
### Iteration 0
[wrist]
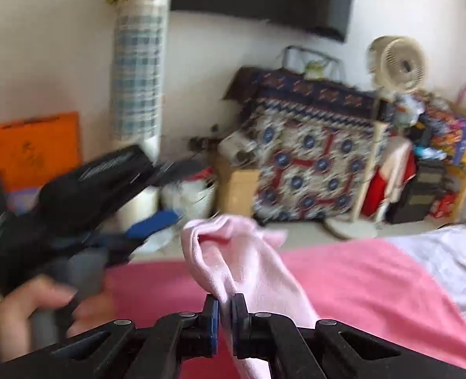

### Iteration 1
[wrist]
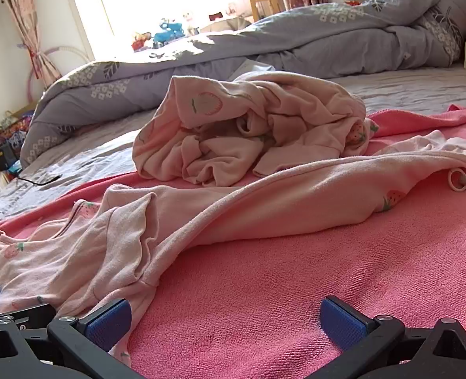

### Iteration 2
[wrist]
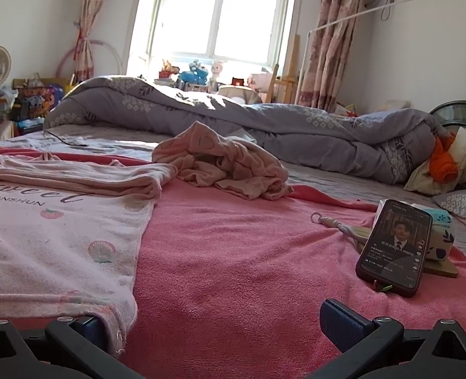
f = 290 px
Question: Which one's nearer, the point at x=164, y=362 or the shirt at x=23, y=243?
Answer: The point at x=164, y=362 is nearer.

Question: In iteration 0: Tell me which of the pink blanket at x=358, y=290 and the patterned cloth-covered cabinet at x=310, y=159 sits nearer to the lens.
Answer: Pretty sure it's the pink blanket.

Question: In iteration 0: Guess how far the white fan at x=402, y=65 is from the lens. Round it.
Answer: Estimated at 100cm.

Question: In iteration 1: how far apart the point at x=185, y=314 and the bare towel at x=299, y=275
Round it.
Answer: approx 7cm

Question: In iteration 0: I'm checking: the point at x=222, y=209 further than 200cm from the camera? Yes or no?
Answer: No.

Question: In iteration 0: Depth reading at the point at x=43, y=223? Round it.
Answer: I'd estimate 17cm.

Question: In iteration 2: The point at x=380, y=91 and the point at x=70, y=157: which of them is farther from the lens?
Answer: The point at x=380, y=91.

